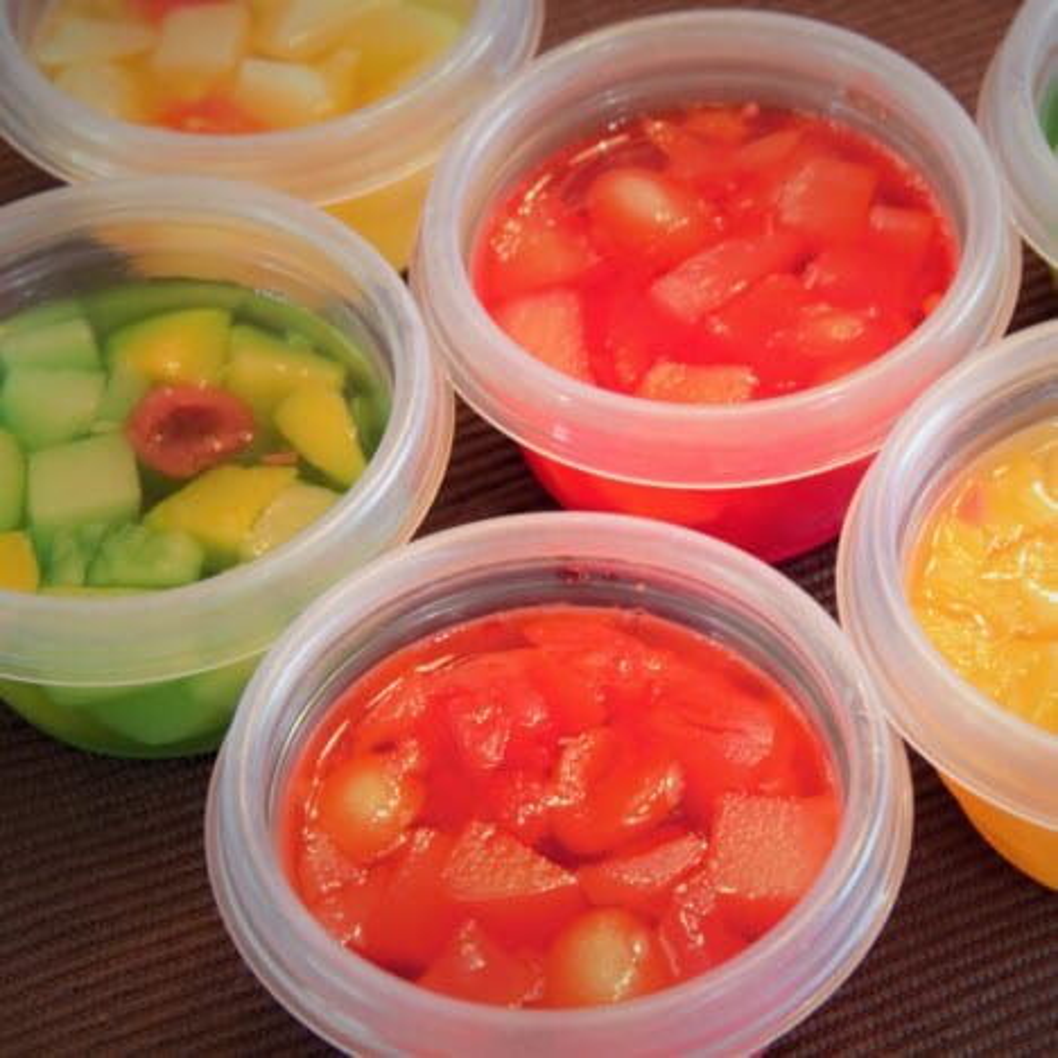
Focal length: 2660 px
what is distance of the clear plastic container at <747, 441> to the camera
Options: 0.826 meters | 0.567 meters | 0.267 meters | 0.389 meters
0.389 meters
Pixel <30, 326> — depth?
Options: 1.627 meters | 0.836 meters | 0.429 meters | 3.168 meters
0.429 meters
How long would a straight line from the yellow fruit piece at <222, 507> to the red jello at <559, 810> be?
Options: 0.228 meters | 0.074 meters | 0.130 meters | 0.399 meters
0.074 meters
